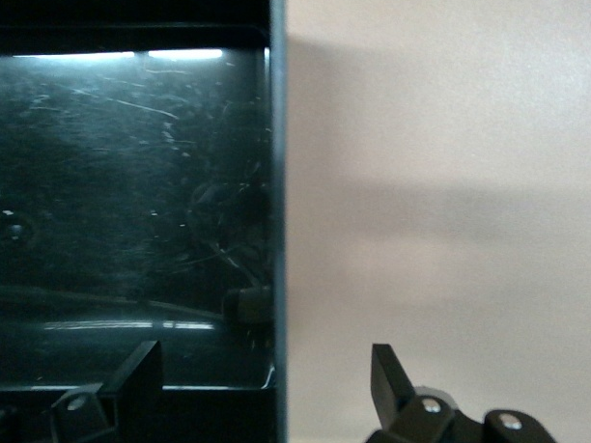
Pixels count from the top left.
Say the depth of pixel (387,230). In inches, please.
I'd estimate 8.7 in.
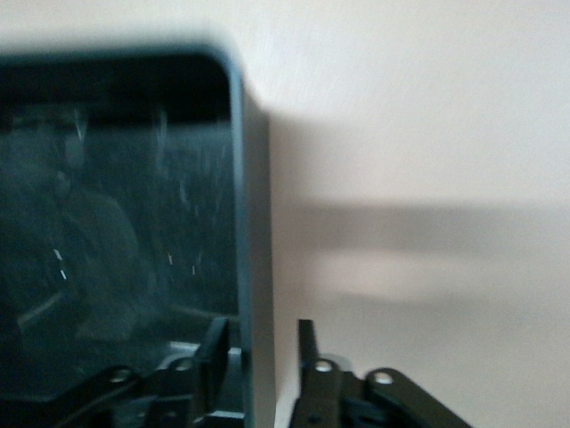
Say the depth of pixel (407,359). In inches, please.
I'd estimate 9.0 in.
